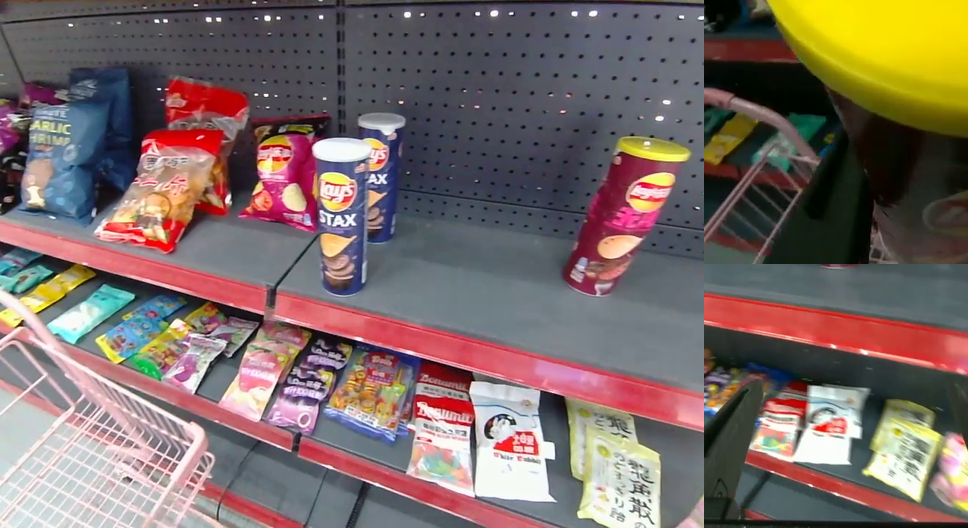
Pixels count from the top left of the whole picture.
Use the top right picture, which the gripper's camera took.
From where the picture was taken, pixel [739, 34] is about 80.0cm away.
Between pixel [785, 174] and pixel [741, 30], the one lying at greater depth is pixel [785, 174].
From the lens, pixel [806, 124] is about 114.6cm away.
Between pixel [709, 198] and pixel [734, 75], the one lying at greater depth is pixel [709, 198].
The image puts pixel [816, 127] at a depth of 113.1cm.
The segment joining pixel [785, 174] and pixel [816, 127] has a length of 18.2cm.
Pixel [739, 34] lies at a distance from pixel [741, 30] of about 1.1cm.
